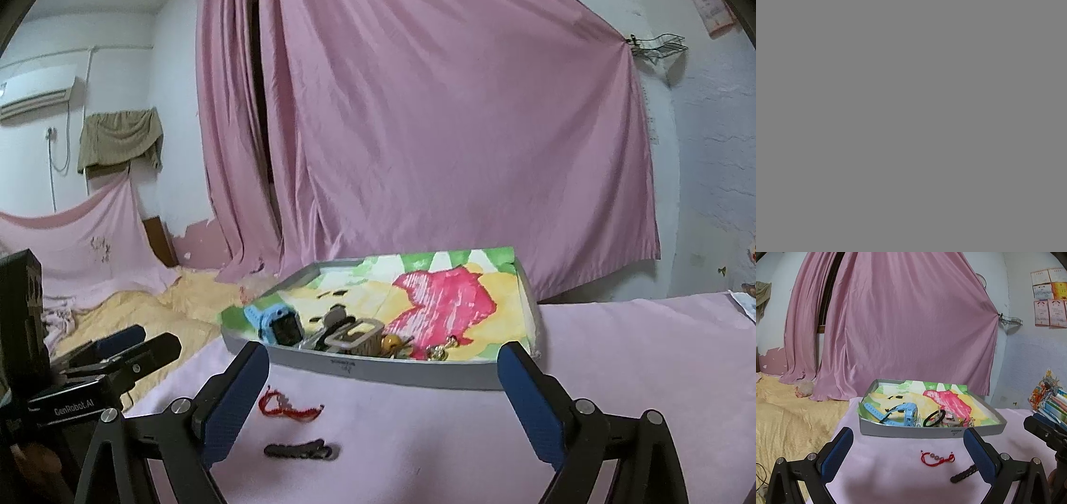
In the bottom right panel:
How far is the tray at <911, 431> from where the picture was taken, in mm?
Roughly 219 millimeters.
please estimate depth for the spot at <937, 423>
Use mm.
About 241 millimeters.
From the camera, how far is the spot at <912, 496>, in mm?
Close to 115 millimeters.
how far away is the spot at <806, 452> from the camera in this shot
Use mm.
Depth: 328 millimeters.
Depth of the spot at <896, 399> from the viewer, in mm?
Close to 377 millimeters.
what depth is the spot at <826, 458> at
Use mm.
56 millimeters or so.
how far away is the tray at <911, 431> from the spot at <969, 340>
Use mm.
1104 millimeters or so.
